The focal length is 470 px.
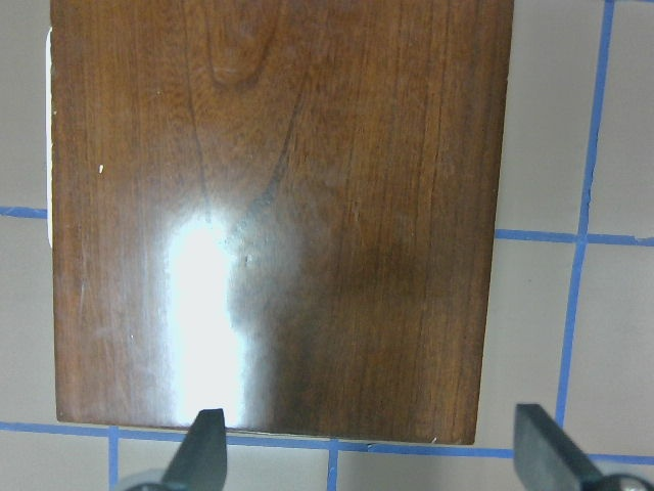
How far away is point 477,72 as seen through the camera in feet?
0.873

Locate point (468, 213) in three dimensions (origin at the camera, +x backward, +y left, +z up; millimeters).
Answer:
(-275, -80, 20)

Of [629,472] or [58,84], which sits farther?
[629,472]

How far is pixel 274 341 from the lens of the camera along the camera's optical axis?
285 millimetres

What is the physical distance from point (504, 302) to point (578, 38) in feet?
0.901

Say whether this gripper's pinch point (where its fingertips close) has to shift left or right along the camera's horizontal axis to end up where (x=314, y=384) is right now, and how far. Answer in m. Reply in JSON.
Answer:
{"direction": "left", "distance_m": 0.022}

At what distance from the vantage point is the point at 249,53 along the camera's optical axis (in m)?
0.266

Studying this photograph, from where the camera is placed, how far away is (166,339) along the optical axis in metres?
0.285

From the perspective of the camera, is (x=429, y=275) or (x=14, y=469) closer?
(x=429, y=275)

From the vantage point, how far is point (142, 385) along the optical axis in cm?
28.8

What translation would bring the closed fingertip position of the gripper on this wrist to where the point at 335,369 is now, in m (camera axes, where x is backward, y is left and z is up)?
(-0.126, 0.009, -0.016)

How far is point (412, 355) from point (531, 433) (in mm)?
154

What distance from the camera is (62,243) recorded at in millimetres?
279

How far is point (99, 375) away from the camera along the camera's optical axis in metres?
0.288

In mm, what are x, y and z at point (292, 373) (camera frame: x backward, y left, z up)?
(-287, 22, -77)

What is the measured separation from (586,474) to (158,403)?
0.247 m

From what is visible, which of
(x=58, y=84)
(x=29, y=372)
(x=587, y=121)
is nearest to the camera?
(x=58, y=84)

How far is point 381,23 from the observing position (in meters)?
0.264

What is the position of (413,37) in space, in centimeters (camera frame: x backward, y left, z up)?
(-26.4, -4.7, 11.7)

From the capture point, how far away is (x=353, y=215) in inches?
10.86

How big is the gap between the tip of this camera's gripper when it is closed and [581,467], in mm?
69

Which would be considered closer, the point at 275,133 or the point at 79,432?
the point at 275,133

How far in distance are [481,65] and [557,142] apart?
0.855ft

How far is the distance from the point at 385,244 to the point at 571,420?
0.383 meters

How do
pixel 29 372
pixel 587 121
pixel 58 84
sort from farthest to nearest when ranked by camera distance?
pixel 29 372, pixel 587 121, pixel 58 84

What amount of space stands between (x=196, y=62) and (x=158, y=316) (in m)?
0.149

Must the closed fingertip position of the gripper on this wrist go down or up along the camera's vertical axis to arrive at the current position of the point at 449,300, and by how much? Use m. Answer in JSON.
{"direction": "up", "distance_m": 0.026}
